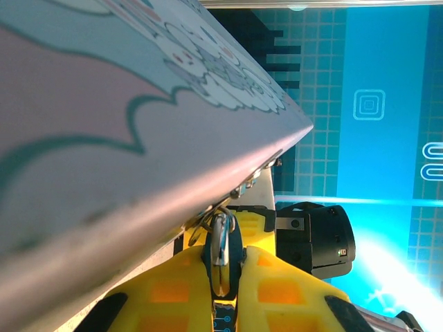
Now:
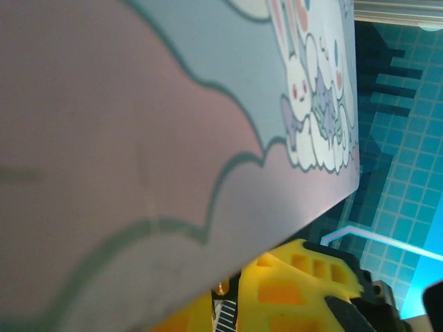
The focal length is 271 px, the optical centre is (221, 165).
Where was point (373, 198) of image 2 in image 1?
[289, 165]
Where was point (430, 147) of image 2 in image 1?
[322, 110]
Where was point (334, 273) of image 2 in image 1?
hidden
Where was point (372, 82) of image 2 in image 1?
[263, 63]
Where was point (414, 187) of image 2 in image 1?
[318, 147]
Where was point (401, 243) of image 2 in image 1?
[320, 198]
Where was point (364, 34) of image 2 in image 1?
[246, 20]
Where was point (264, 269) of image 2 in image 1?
moved
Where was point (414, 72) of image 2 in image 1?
[294, 49]
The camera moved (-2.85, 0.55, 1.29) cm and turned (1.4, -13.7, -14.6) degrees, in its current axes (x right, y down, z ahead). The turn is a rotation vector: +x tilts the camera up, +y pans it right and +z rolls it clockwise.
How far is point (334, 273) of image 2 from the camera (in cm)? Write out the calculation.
In image 1: hidden, so can't triangulate
Depth ≈ 15.5 cm
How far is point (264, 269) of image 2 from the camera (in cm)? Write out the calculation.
In image 1: it moved, so can't triangulate
Depth ≈ 7.5 cm
